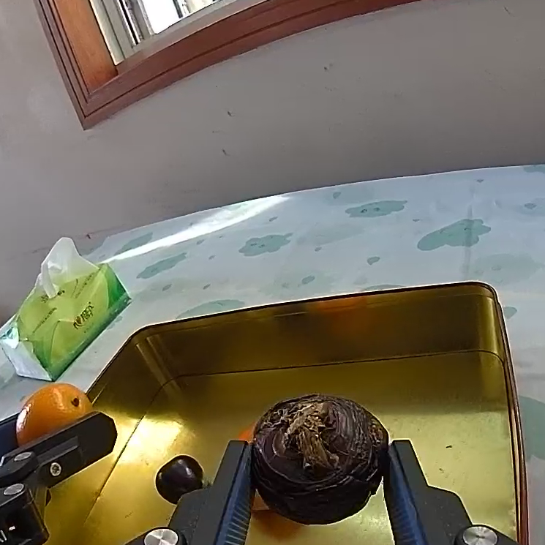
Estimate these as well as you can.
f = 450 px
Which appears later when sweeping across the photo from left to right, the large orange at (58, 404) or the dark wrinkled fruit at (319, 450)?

the dark wrinkled fruit

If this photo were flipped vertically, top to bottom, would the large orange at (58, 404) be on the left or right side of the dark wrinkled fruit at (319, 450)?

left

